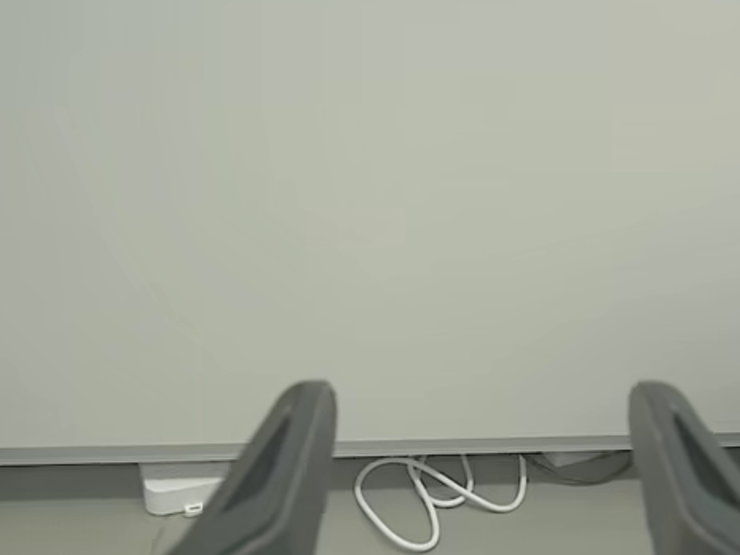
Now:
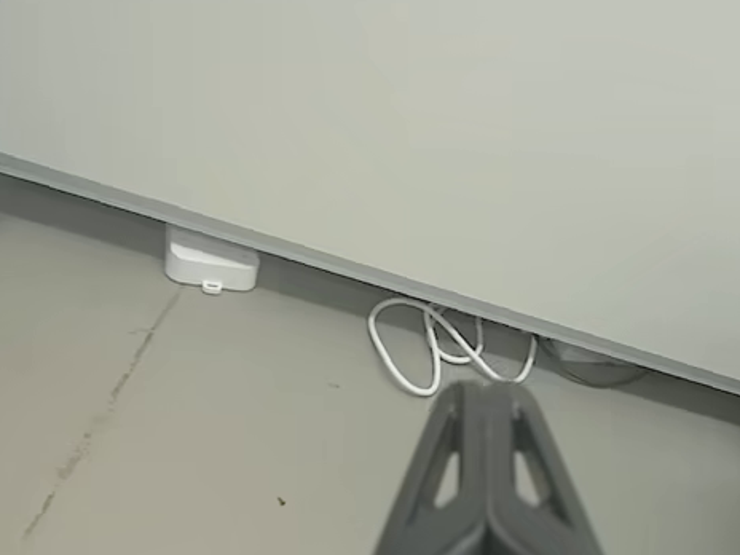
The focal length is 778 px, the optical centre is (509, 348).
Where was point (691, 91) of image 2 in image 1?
[579, 189]
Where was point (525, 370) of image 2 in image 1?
[521, 492]
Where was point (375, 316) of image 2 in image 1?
[360, 485]
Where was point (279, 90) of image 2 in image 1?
[201, 310]
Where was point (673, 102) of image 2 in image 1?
[567, 204]
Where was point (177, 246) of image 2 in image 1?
[152, 481]
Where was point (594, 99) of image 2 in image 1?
[493, 225]
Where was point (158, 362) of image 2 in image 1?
out of view
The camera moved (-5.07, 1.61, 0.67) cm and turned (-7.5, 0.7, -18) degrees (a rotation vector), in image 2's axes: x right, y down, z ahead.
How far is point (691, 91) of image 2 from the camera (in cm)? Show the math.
In image 1: (579, 189)
Lens distortion: small
Without the rotation = (579, 189) rotated by (7.5, -0.7, 18) degrees = (635, 111)
Shift in x = 635 − 691 = -56 px
Pixels from centre = 635 − 509 = 126 px
Depth = (focal length × move right − pixels from centre × move ahead) / shift = (778 × (-5.07) − 126 × 0.67) / (-56) = (-3944.46 − 84.42) / (-56) = -4028.88 / (-56) = 71.9 cm
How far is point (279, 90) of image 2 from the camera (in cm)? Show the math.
In image 1: (201, 310)
Lens distortion: small
Without the rotation = (201, 310) rotated by (7.5, -0.7, 18) degrees = (227, 110)
Shift in x = 227 − 279 = -52 px
Pixels from centre = 227 − 509 = -282 px
Depth = (focal length × move right − pixels from centre × move ahead) / shift = (778 × (-5.07) − (-282) × 0.67) / (-52) = (-3944.46 − (-188.94)) / (-52) = -3755.52 / (-52) = 72.2 cm
